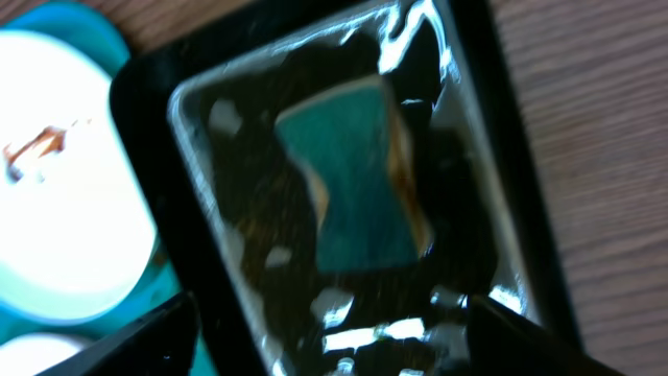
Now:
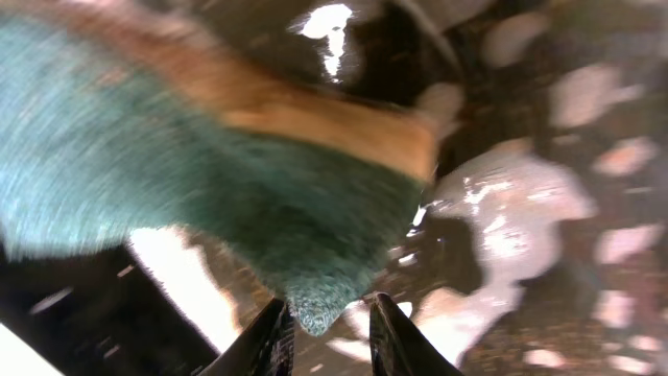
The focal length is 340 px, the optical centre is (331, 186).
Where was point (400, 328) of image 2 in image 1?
on the gripper
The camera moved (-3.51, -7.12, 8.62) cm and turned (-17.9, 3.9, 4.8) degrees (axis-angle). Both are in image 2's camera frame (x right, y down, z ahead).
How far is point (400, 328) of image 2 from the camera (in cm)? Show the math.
Match in image 1: it moves with the camera, so can't triangulate
Depth by eye ≈ 7.0 cm
